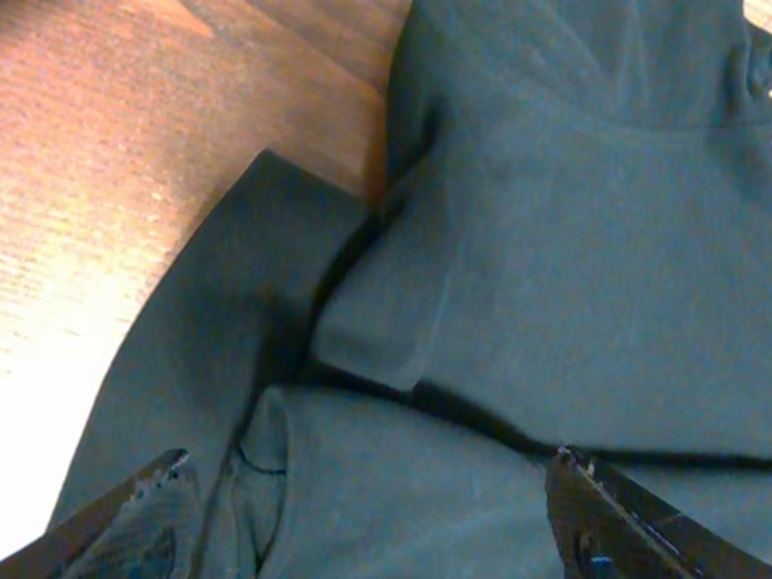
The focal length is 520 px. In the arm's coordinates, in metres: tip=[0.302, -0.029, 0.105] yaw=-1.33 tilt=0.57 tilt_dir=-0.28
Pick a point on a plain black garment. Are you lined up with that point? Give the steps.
Plain black garment: pixel (605, 295)
Where the gripper would land: (284, 384)
Offset right in the picture ~ 0.150 m
Offset up in the picture ~ 0.036 m
Picture right, in the arm's axes = (cos(yaw), sin(yaw)) = (cos(-1.33), sin(-1.33)) = (0.238, -0.971)
Picture up, in the arm's axes = (-sin(yaw), cos(yaw)) = (0.971, 0.238)
Move = offset right * picture right + offset up * picture up = 0.150 * (0.238, -0.971) + 0.036 * (0.971, 0.238) = (0.071, -0.137) m
Goal = tip + move = (0.302, -0.029) + (0.071, -0.137) = (0.373, -0.166) m
Distance to move = sqrt(0.071**2 + (-0.137)**2) = 0.154 m
Lined up (within 0.02 m)? 0.154 >= 0.02, so no
